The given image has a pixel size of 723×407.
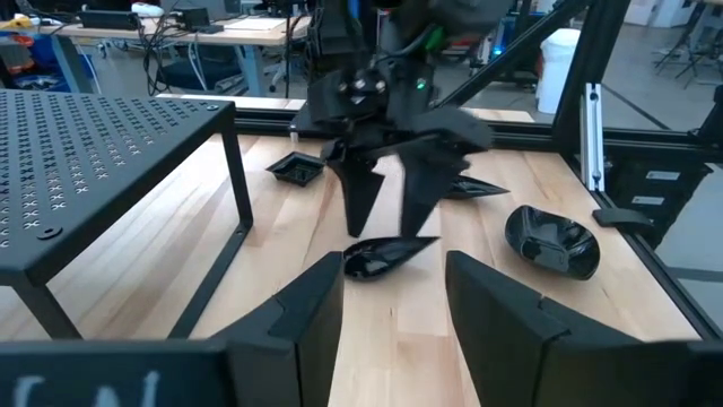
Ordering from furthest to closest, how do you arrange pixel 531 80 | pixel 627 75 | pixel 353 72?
1. pixel 627 75
2. pixel 531 80
3. pixel 353 72

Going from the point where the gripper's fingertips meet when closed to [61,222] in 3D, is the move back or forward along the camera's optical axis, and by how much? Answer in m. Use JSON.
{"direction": "forward", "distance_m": 0.065}

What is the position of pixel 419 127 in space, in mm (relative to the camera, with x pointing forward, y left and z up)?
(261, -39, 57)

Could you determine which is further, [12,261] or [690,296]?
[690,296]

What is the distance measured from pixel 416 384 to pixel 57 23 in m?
2.47

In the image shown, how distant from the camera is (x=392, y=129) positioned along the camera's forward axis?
0.30 metres

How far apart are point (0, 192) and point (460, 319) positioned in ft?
0.81

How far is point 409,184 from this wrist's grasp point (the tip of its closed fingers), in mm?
178

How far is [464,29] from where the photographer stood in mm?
258

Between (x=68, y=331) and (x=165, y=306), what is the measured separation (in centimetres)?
13.6

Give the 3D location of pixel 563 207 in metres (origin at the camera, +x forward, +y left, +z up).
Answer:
(0.443, -0.242, -0.001)

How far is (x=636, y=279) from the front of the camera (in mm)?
342

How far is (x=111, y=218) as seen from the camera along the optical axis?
0.19 m

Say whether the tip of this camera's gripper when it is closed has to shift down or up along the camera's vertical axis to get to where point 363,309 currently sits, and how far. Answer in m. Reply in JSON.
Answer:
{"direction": "down", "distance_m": 0.067}

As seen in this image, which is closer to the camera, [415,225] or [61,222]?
[61,222]

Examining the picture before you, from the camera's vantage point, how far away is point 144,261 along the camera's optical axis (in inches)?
13.76

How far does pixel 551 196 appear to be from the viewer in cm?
46.4

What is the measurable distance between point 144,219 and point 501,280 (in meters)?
0.42

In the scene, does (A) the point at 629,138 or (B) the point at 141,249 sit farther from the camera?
(A) the point at 629,138

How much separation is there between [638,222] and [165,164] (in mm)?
469

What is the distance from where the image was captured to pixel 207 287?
1.062ft

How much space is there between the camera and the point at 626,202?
0.59 metres

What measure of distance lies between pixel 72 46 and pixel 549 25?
9.338 ft

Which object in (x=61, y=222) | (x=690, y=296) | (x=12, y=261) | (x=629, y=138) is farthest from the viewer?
(x=629, y=138)

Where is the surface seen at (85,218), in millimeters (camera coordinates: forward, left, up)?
(178, 137, -6)

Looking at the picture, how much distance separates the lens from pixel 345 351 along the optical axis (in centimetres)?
27.4

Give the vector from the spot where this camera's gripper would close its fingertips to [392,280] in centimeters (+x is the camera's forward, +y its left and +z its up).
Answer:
(22.6, -1.6, -4.9)
